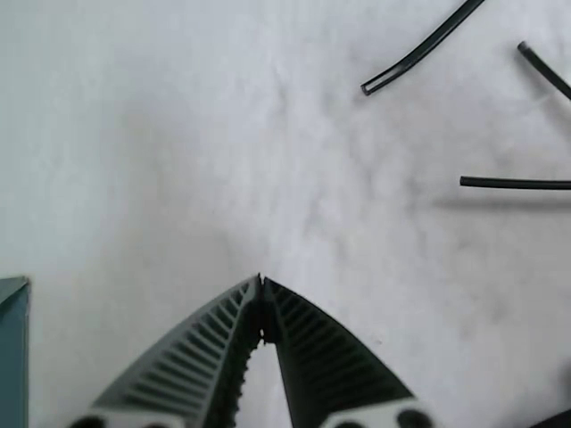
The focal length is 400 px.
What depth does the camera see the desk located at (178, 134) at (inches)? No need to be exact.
7 inches
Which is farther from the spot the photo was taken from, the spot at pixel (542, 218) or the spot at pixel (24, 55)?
the spot at pixel (24, 55)
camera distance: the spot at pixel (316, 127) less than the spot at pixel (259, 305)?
no
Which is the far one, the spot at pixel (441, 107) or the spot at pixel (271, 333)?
the spot at pixel (441, 107)
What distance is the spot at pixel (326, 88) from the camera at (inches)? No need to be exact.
7 inches
